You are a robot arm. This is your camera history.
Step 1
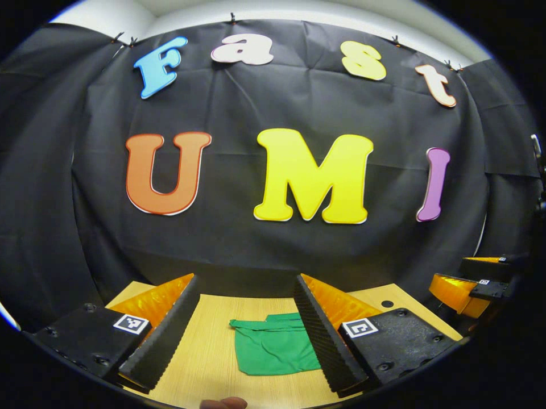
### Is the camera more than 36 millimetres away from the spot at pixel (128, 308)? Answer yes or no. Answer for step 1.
Yes.

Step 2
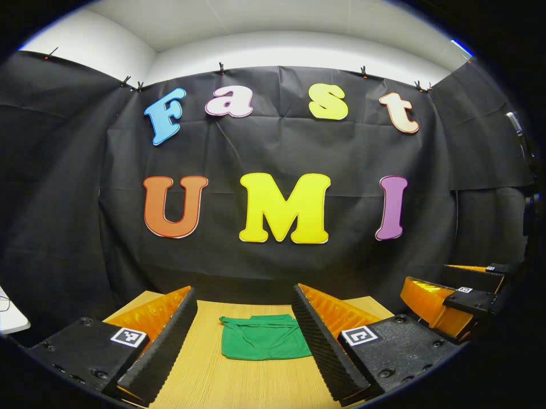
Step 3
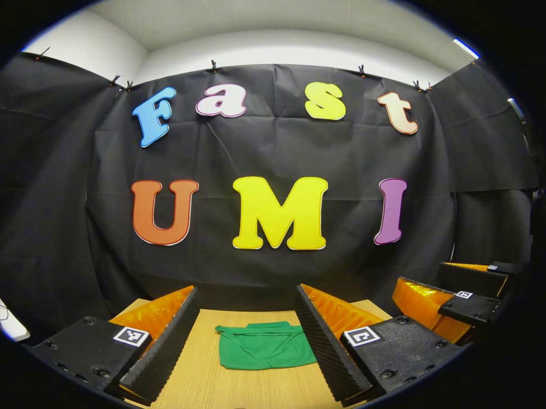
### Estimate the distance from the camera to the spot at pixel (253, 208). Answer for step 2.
~600 millimetres.

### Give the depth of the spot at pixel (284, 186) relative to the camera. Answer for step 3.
~568 millimetres.

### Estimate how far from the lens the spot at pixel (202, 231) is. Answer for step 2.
~596 millimetres.

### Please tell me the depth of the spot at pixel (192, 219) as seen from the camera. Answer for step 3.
~543 millimetres.

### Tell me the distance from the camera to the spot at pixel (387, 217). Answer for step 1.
~522 millimetres.

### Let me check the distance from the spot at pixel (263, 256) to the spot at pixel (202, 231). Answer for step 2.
~238 millimetres.

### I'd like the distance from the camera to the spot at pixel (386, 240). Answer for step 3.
~597 millimetres.

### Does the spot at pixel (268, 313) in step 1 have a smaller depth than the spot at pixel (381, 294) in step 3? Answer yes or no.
Yes.

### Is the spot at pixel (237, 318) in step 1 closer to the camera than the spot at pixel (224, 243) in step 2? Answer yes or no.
Yes.

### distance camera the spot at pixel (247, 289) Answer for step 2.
~607 millimetres.

